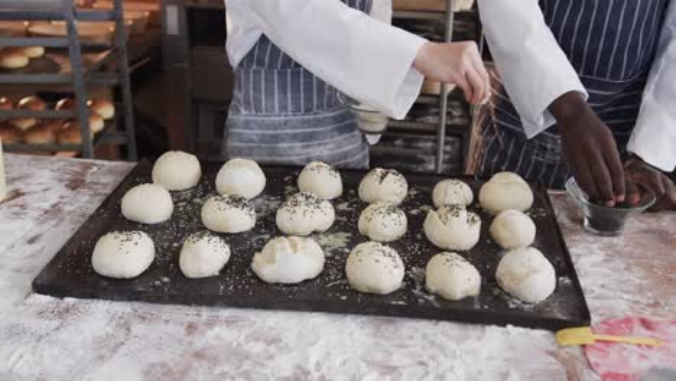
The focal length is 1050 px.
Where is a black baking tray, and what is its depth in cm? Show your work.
Position in the image: (337, 251)
Edges: (64, 247), (575, 273)
Span in the image = √((575 - 64)² + (273 - 247)²) = 512 px
Actual span ≈ 60.5 cm
Distance from the camera = focal length × actual span / span in the image = 1050 × 60.5 / 512 = 124.1 cm
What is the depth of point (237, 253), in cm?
131.3
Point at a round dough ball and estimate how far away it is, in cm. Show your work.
Position in the image: (289, 260)
Edges: (252, 266), (322, 256)
Span in the image = √((322 - 252)² + (266 - 256)²) = 71 px
Actual span ≈ 8.4 cm
Distance from the camera = focal length × actual span / span in the image = 1050 × 8.4 / 71 = 124.2 cm
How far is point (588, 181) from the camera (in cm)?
134.7
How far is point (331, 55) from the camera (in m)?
1.400
